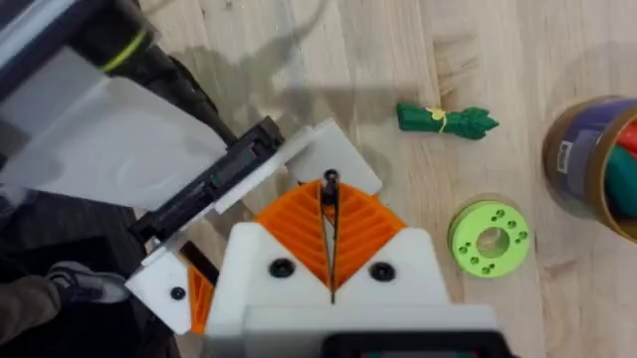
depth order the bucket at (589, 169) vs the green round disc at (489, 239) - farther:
the green round disc
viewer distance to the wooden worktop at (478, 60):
388 millimetres
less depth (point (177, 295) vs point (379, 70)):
point (177, 295)
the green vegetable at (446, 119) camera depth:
376 millimetres
